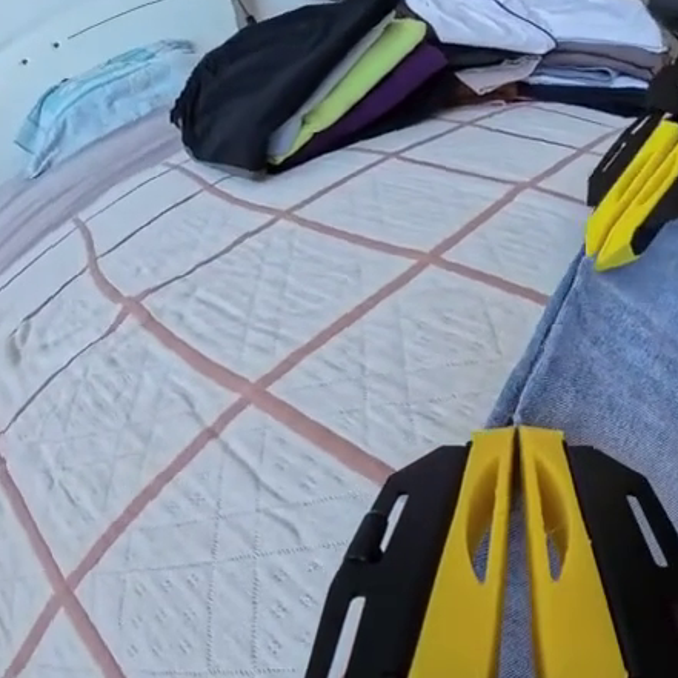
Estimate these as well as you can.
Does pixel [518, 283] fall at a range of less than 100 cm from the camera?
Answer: yes
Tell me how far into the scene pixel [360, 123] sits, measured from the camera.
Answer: 84 cm
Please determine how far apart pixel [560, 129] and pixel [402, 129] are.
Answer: 34 cm
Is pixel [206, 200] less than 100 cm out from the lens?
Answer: yes
